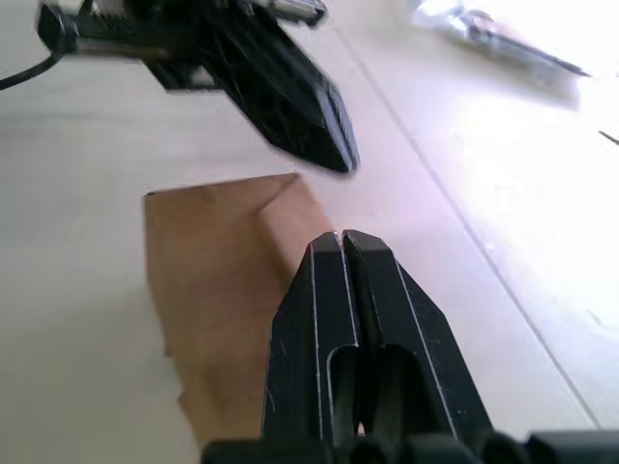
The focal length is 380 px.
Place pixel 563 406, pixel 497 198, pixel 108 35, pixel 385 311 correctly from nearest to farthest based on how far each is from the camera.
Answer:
pixel 385 311 < pixel 108 35 < pixel 563 406 < pixel 497 198

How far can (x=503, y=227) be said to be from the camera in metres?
0.278

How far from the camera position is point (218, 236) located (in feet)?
0.401

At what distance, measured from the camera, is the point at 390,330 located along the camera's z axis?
62mm

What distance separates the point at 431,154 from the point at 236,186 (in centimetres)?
21.5

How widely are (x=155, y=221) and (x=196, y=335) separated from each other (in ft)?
0.142

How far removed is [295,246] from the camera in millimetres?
121

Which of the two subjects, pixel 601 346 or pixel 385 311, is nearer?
pixel 385 311

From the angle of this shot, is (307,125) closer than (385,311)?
No

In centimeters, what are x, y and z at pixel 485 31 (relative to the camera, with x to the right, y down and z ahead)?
(19.1, -22.2, 40.7)

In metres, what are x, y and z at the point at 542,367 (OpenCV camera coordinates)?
(0.135, 0.077, 0.218)

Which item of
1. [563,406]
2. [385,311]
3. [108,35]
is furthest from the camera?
[563,406]

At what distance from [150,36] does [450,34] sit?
0.399m

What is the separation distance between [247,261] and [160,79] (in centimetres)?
8.4

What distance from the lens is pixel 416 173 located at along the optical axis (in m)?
0.288

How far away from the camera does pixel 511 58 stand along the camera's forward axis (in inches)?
16.22

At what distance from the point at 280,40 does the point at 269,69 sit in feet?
0.039

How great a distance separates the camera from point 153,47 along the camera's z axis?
0.127m

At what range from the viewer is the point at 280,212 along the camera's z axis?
132mm

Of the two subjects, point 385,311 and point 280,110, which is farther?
point 280,110

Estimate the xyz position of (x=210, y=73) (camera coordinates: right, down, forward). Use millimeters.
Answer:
(-36, -59, 137)

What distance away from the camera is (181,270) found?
11.3 cm

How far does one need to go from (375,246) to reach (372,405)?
0.032 metres
